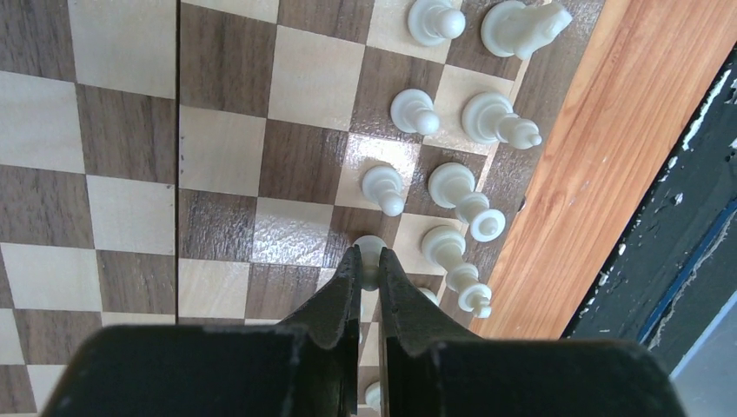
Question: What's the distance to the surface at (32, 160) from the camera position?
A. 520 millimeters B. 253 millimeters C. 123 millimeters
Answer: C

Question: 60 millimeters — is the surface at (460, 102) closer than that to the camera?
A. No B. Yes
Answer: A

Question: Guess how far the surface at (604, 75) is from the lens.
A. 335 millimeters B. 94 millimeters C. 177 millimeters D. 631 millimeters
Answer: C

